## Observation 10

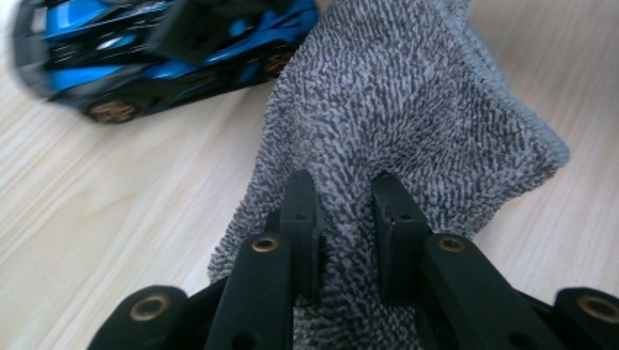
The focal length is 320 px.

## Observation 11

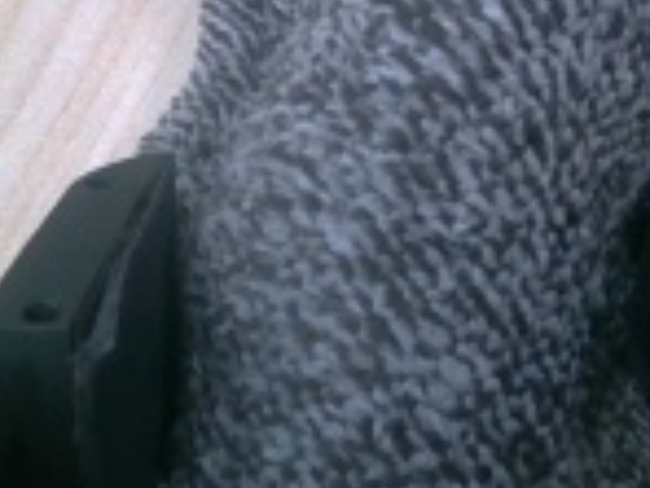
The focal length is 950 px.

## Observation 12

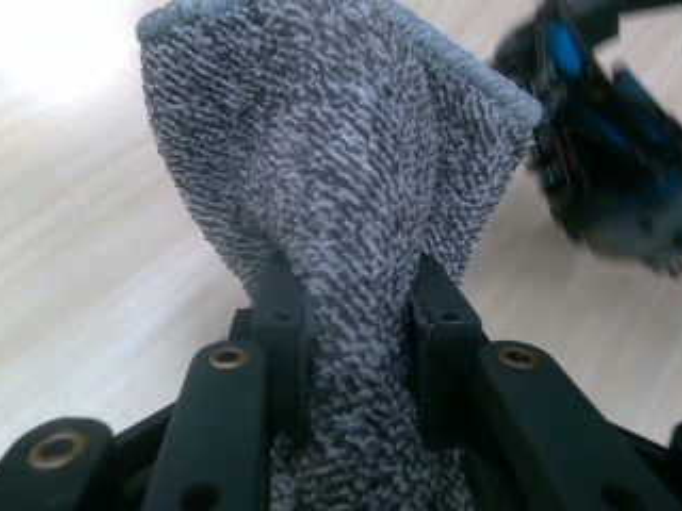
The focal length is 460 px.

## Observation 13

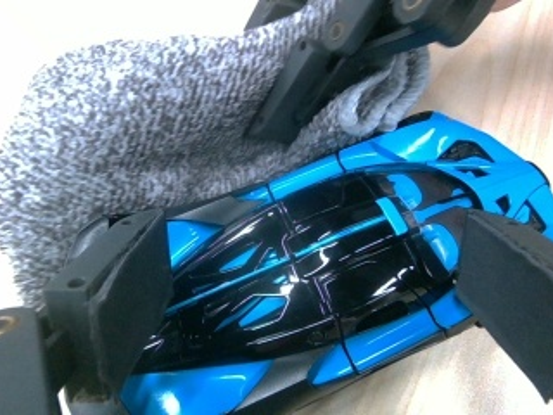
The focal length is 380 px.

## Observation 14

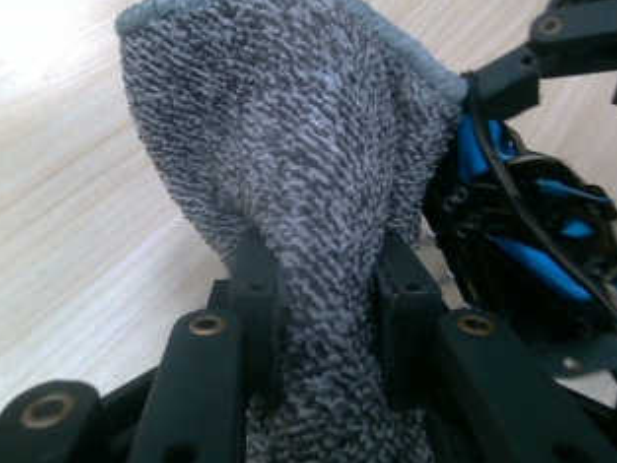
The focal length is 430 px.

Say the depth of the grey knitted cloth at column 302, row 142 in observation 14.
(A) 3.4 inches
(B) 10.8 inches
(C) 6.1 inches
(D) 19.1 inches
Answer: (A)
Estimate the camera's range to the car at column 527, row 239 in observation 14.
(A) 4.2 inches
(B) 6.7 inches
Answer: (A)
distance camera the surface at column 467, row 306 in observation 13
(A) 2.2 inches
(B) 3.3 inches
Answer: (B)
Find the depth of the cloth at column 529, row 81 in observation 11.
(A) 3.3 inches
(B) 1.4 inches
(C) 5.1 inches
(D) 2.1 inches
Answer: (A)
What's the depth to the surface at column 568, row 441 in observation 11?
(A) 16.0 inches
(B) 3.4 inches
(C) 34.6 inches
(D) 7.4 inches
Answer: (B)
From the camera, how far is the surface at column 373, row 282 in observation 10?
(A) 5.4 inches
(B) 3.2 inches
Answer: (B)
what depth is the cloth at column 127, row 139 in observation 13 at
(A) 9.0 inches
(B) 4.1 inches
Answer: (B)
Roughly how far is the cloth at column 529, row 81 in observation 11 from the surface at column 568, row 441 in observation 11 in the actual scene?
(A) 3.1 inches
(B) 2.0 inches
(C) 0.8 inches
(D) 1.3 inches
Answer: (D)
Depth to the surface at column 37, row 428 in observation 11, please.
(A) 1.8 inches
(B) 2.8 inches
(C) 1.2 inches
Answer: (B)
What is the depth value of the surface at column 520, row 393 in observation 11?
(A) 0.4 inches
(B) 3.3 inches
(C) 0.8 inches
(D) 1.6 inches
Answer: (B)
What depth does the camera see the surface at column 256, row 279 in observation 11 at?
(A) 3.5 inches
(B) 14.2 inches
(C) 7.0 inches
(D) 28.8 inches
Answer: (A)
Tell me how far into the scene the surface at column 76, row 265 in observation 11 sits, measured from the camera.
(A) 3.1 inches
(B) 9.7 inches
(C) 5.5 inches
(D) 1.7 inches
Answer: (A)
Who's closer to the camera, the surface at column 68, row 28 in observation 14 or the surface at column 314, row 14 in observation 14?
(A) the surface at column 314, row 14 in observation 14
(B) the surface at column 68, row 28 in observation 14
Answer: (A)
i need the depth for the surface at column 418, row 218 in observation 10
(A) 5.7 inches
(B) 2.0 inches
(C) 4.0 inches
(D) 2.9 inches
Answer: (D)
